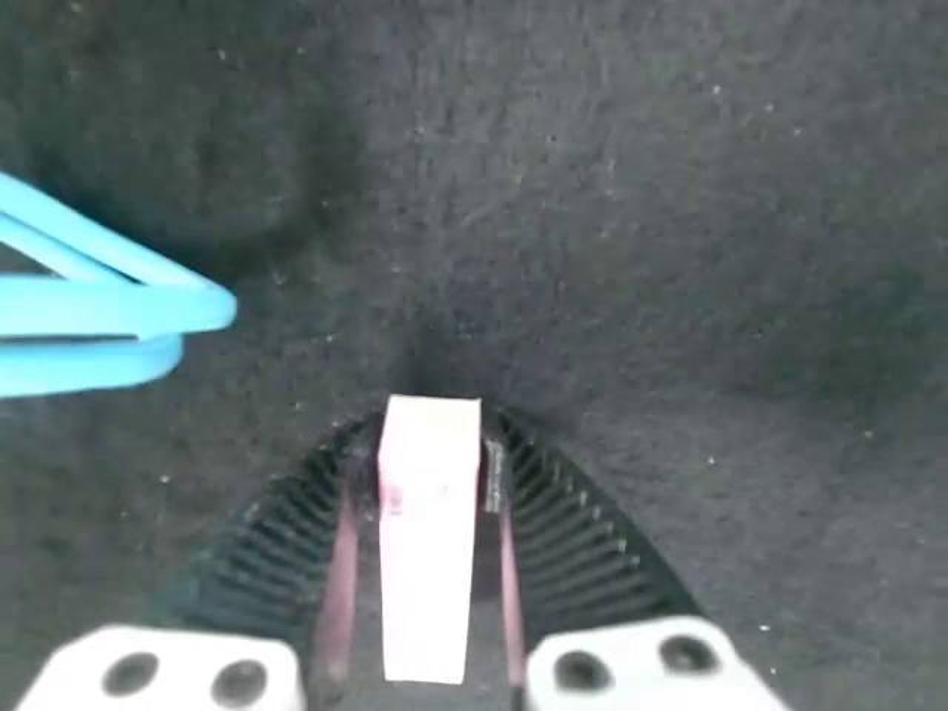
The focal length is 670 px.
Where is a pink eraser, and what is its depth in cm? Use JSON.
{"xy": [430, 451], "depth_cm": 11.5}
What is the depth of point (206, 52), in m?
0.10
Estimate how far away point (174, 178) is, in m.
0.11
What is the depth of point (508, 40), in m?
0.10
